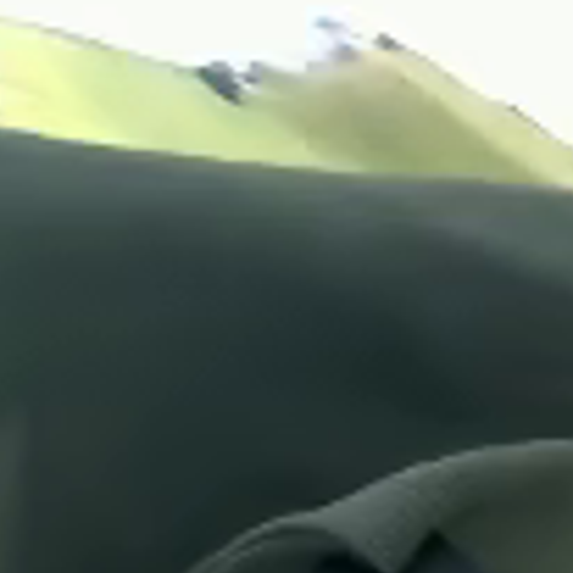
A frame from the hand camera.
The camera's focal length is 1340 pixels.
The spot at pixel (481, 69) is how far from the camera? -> Around 31.4 cm
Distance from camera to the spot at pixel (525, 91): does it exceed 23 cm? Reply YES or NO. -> YES
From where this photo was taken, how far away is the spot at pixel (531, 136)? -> Around 31.6 cm
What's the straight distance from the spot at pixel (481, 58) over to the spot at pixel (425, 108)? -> Around 2.0 cm
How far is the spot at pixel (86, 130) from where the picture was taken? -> Around 28.0 cm
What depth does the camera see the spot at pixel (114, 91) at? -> Around 28.3 cm
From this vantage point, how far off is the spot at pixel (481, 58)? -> Around 31.4 cm
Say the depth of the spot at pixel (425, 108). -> Around 30.7 cm
